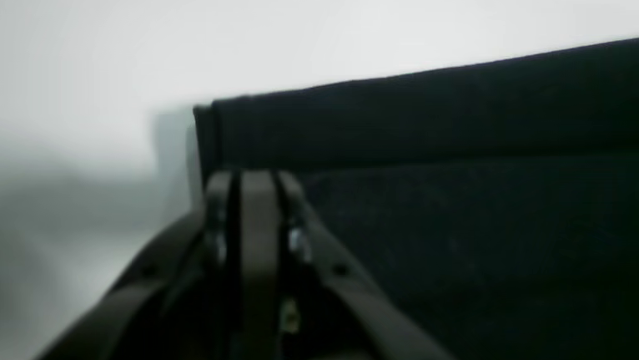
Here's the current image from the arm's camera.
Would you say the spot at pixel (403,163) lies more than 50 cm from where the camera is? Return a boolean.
False
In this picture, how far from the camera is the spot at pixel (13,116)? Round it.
Close to 21 cm.
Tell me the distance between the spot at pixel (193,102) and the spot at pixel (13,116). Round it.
approx 10 cm
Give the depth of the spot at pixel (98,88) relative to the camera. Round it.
It's 22 cm away.
